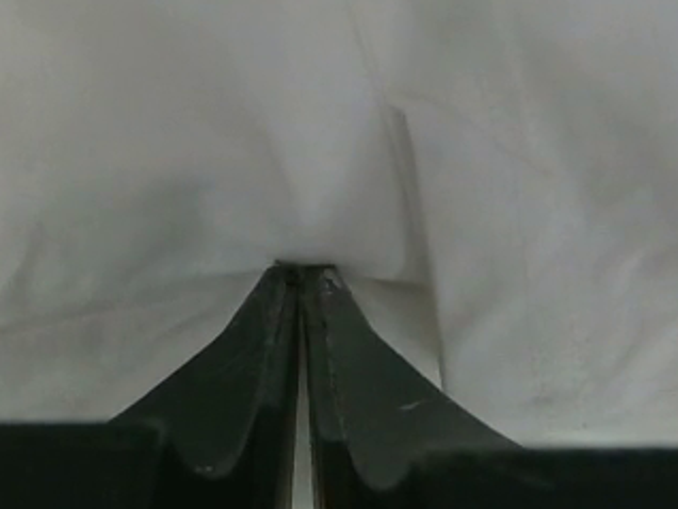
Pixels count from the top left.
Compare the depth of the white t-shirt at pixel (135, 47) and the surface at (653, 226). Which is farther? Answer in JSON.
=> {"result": "surface at (653, 226)"}
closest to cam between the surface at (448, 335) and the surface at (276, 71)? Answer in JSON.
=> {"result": "surface at (276, 71)"}
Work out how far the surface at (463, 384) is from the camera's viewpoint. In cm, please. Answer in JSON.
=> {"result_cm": 15.4}
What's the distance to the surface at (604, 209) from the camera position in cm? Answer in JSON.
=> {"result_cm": 14.2}
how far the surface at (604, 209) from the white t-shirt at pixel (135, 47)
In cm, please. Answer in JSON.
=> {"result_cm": 8.1}
